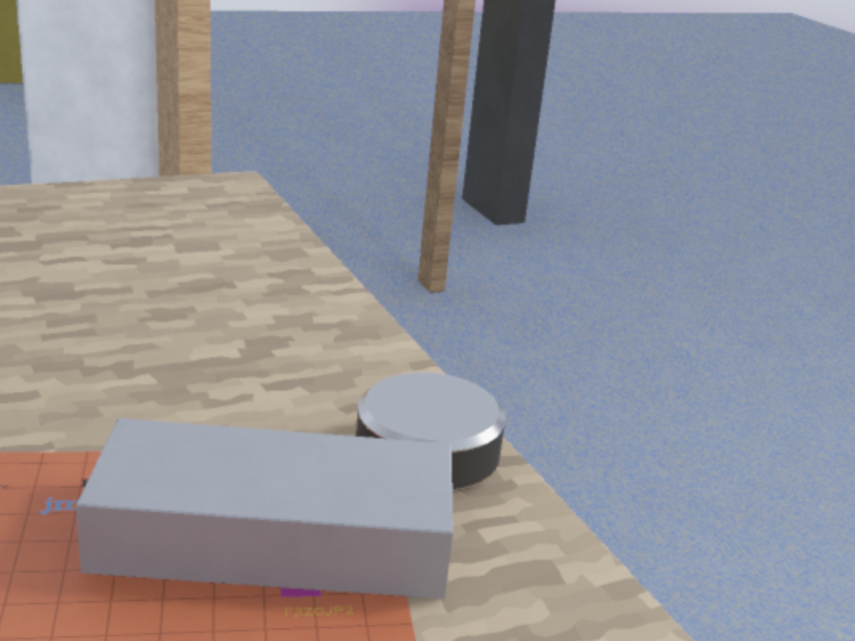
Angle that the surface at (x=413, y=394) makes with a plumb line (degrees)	90
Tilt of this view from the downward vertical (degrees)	64
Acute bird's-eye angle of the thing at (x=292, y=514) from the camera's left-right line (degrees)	0
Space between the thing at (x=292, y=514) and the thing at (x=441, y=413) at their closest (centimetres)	0.7
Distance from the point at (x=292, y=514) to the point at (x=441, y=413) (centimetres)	13.5
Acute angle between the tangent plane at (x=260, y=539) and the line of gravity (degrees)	0
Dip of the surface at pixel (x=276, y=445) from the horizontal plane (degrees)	0
